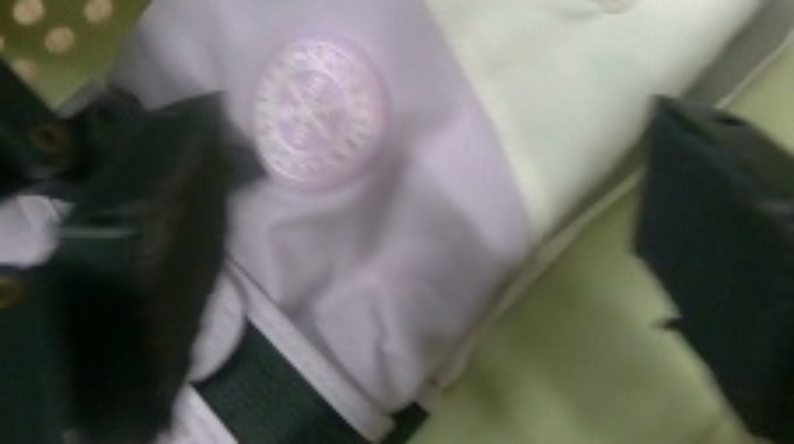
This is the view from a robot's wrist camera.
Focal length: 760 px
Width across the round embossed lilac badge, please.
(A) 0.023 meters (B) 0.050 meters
(A) 0.023 meters
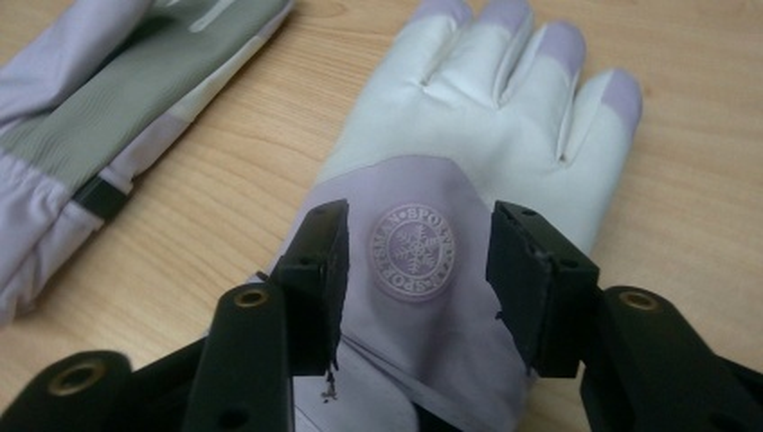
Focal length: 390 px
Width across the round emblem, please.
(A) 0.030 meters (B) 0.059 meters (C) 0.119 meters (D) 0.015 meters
(A) 0.030 meters
